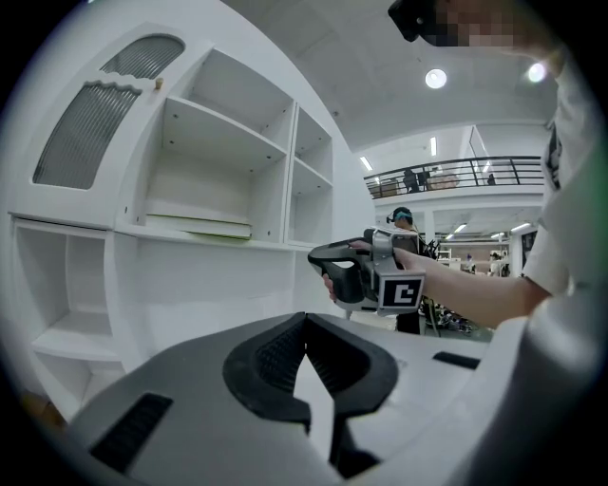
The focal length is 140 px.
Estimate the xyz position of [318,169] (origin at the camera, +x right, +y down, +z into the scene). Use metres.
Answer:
(0.079, -0.403, 0.731)

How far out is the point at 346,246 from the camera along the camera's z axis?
223 mm

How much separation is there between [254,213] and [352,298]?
48.6 centimetres

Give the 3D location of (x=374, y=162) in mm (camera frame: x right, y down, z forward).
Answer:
(2663, -3037, 4687)

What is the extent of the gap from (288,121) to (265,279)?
70.7cm

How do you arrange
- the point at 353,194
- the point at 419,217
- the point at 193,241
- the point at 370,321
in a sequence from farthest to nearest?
the point at 419,217 → the point at 353,194 → the point at 370,321 → the point at 193,241

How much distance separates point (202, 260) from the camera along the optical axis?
0.46 metres

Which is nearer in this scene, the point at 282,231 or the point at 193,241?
the point at 193,241

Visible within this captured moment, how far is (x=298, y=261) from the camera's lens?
30.87 inches

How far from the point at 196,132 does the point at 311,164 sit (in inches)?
23.90

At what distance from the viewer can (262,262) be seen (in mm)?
656

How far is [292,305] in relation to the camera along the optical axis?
0.79 metres

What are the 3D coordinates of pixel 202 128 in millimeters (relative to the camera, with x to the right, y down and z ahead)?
(-290, -329, 294)

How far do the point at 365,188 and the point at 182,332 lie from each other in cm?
233.1

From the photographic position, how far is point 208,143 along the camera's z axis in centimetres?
36.0

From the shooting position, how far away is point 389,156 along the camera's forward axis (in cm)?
434.2

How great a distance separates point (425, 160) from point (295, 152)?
5.33 meters

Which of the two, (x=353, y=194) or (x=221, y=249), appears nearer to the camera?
(x=221, y=249)

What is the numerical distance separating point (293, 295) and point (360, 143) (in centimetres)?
550.4

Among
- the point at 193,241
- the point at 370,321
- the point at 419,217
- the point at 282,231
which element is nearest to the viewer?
the point at 193,241

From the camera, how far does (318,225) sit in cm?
69.5

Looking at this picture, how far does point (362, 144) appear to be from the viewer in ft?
13.89

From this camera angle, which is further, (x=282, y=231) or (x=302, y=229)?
(x=302, y=229)
